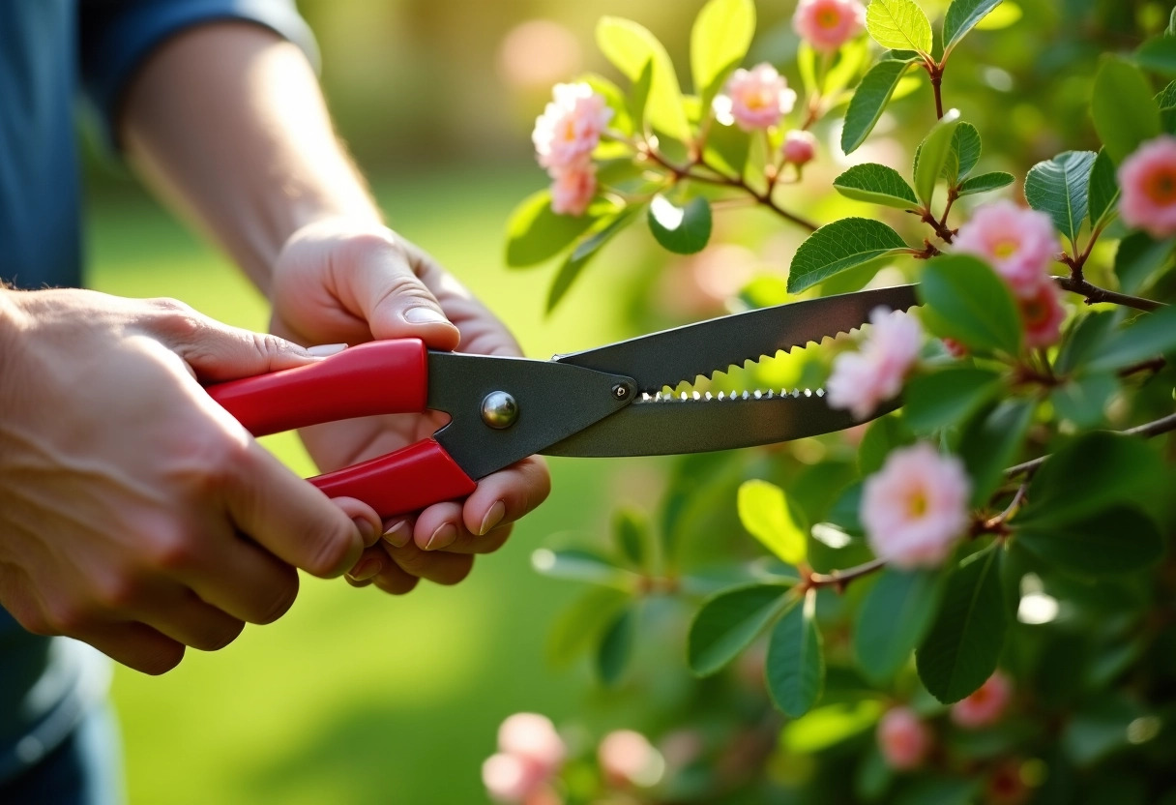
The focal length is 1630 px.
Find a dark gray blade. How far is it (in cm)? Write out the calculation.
Location: (735, 338)
Opposite edges: (555, 359), (915, 299)
Span in pixels = √((915 − 555)² + (359 − 299)²) = 365 px
Physical span ≈ 11.3 cm
Depth = focal length × physical span ÷ span in pixels = 1630 × 11.3 ÷ 365 = 50.5 cm
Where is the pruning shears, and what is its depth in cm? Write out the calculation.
Location: (555, 397)
Opposite edges: (255, 432), (914, 303)
Span in pixels = √((914 − 255)² + (432 − 303)²) = 672 px
Physical span ≈ 21.3 cm
Depth = focal length × physical span ÷ span in pixels = 1630 × 21.3 ÷ 672 = 51.7 cm
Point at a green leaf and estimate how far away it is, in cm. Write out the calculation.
Location: (965, 630)
Opposite edges: (943, 702), (994, 544)
Span in pixels = √((994 − 943)² + (702 − 544)²) = 166 px
Physical span ≈ 4.4 cm
Depth = focal length × physical span ÷ span in pixels = 1630 × 4.4 ÷ 166 = 43.2 cm
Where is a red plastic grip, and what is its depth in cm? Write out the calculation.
Location: (332, 387)
Opposite edges: (226, 408), (426, 371)
Span in pixels = √((426 − 226)² + (408 − 371)²) = 203 px
Physical span ≈ 6.4 cm
Depth = focal length × physical span ÷ span in pixels = 1630 × 6.4 ÷ 203 = 51.4 cm
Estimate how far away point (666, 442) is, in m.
0.521
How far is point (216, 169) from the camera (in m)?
0.648
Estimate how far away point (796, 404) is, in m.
0.506
